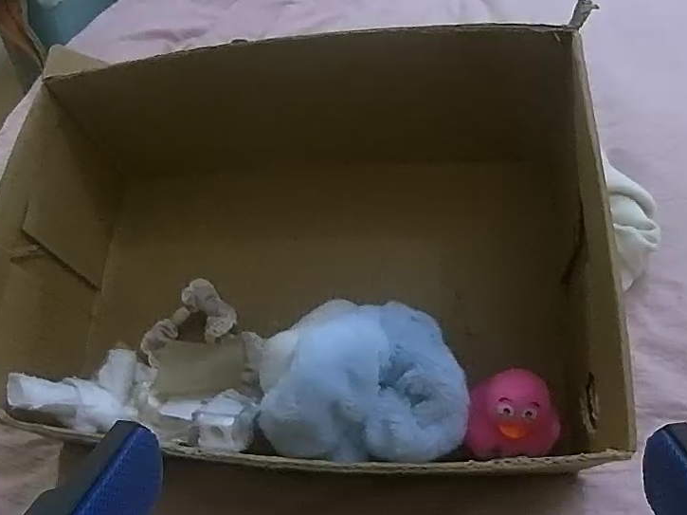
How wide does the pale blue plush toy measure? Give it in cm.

Looks like 8.7cm.

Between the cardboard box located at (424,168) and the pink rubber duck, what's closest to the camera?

It's the pink rubber duck.

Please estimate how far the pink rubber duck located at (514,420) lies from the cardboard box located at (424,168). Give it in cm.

Around 16.6cm, point to point.

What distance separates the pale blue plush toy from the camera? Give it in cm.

Its depth is about 22.6cm.

